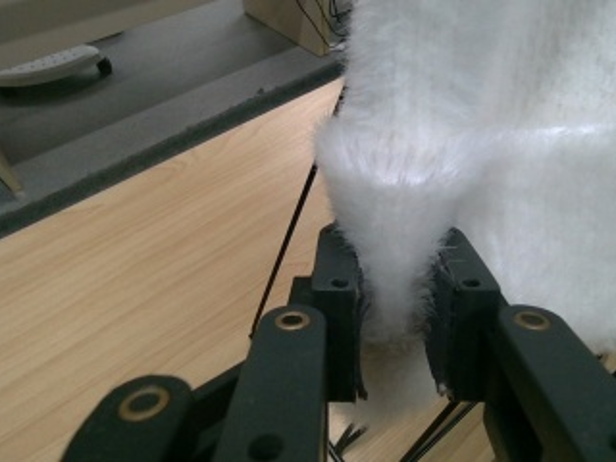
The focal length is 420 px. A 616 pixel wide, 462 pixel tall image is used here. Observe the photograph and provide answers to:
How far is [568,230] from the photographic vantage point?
0.12 m

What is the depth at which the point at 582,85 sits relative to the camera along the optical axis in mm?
99

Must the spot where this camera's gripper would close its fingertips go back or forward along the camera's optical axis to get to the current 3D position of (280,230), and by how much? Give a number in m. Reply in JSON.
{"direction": "forward", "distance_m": 0.239}

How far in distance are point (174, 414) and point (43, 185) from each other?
145.3 cm

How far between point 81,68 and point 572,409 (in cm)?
185.2

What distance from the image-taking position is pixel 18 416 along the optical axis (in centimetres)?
27.4

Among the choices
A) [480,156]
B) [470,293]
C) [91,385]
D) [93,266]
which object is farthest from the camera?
[93,266]

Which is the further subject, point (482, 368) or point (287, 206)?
point (287, 206)

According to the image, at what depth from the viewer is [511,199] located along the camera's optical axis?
11.1cm

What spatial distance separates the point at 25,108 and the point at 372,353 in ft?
5.91

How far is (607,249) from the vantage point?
12.4 centimetres

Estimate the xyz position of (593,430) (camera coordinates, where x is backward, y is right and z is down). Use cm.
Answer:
(-4.4, 3.2, 2.2)

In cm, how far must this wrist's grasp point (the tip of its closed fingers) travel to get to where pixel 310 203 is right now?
26.1

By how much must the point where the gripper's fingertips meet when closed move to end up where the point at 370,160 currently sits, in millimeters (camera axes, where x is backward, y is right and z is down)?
(22, -6, -23)

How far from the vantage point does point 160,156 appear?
133.2 cm

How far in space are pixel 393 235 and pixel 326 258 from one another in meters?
0.02

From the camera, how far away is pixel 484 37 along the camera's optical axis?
0.09 meters

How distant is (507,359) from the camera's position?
2.40 inches

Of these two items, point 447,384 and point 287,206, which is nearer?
point 447,384

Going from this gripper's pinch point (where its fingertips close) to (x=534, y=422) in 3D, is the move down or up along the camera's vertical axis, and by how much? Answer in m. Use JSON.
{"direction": "down", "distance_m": 0.018}

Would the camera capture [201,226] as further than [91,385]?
Yes

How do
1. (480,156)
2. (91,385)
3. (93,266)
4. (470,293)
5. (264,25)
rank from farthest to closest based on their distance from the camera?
1. (264,25)
2. (93,266)
3. (91,385)
4. (480,156)
5. (470,293)

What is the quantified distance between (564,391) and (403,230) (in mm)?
46

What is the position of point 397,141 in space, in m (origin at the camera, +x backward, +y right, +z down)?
(-0.091, 0.020, -0.020)

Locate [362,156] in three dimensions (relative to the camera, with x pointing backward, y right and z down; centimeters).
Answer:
(-9.0, 1.2, -1.6)

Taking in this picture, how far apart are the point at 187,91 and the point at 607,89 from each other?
5.265 ft

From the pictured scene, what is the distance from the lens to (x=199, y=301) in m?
0.32
